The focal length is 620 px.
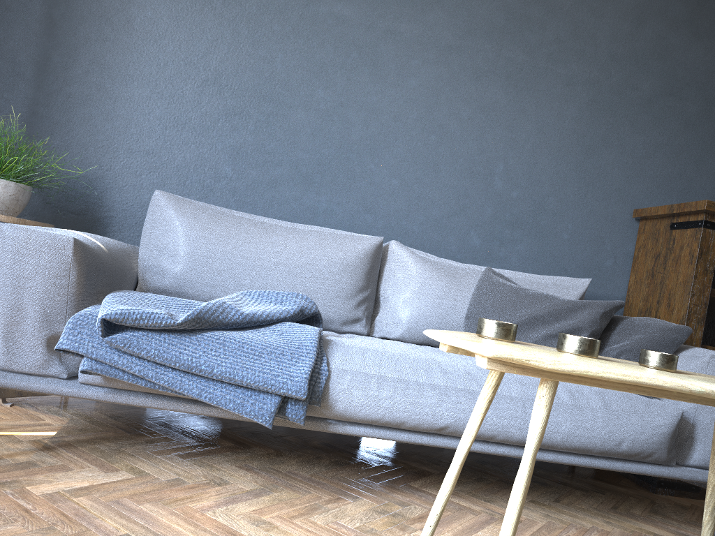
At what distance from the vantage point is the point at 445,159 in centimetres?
268

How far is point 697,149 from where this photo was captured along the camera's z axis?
115 inches

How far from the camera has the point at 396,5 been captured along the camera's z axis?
103 inches

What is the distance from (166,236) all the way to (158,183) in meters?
0.43

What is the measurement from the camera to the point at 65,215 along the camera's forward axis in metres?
2.39

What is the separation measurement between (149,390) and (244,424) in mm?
825

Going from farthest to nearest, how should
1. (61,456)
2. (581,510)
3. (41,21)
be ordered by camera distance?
(41,21) → (581,510) → (61,456)

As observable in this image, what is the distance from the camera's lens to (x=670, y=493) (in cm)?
245

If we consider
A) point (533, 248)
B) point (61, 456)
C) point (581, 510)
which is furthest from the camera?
point (533, 248)

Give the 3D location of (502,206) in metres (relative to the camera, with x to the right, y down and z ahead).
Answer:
(0.64, -0.32, 2.74)

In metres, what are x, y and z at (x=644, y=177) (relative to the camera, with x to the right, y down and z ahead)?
(1.33, -0.47, 2.87)

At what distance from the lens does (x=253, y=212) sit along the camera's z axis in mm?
2530

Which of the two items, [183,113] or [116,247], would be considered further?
[183,113]

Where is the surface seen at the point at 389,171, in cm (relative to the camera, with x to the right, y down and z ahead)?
(14, -45, 264)

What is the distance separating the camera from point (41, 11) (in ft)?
7.74

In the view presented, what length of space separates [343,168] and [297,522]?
59.8 inches

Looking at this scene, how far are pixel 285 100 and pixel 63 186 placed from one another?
93 centimetres

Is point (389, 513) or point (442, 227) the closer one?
point (389, 513)

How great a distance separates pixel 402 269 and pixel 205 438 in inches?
36.2

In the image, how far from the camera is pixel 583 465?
5.92ft

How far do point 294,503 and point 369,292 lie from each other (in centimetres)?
90

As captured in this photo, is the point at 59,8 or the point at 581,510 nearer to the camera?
the point at 581,510

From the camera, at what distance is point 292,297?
74.8 inches
